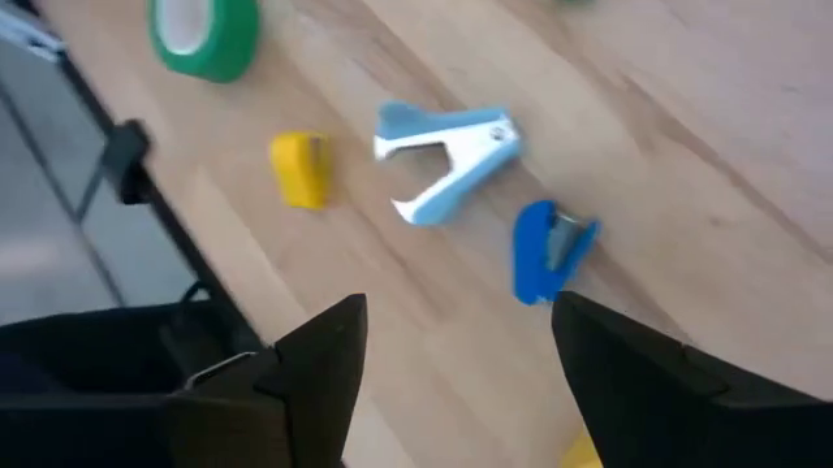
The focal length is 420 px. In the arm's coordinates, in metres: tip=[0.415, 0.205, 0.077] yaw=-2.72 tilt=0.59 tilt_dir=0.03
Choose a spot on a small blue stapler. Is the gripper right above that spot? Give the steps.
Small blue stapler: pixel (549, 247)
Where the gripper would land: (526, 268)
Offset right in the image ≈ 0.008 m
Offset up in the image ≈ 0.007 m
Image right, in the arm's axes = (cos(yaw), sin(yaw)) = (cos(-2.72), sin(-2.72)) = (-0.912, -0.409)
Image up, in the arm's axes = (-sin(yaw), cos(yaw)) = (0.409, -0.912)
Move = offset right × image right + offset up × image up = 0.008 × (-0.912, -0.409) + 0.007 × (0.409, -0.912) = (-0.004, -0.010) m
New position = tip + move = (0.415, 0.205) + (-0.004, -0.010) = (0.411, 0.195) m
Distance to move = √((-0.004)² + (-0.010)²) = 0.011 m
Lined up (within 0.02 m)? 0.011 < 0.02, so yes
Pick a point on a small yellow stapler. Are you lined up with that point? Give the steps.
Small yellow stapler: pixel (301, 167)
Where the gripper would land: (526, 268)
Offset right in the image ≈ -0.109 m
Offset up in the image ≈ 0.038 m
Image right, in the arm's axes = (cos(yaw), sin(yaw)) = (cos(-2.72), sin(-2.72)) = (-0.912, -0.409)
Image up, in the arm's axes = (-sin(yaw), cos(yaw)) = (0.409, -0.912)
Move = offset right × image right + offset up × image up = -0.109 × (-0.912, -0.409) + 0.038 × (0.409, -0.912) = (0.115, 0.010) m
New position = tip + move = (0.415, 0.205) + (0.115, 0.010) = (0.530, 0.215) m
Distance to move = √(0.115² + 0.010²) = 0.115 m
Lined up (within 0.02 m)? 0.115 ≥ 0.02, so no
